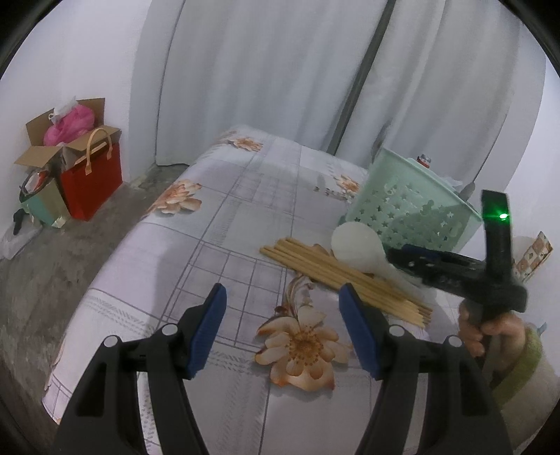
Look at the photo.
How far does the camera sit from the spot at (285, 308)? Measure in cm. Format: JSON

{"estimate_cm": 19.4}

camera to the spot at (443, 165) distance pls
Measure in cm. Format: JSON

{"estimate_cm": 108.5}

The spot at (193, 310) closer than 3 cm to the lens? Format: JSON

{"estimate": false}

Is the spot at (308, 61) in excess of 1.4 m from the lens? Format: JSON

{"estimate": false}

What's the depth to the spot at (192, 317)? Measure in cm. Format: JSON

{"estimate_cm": 8.1}

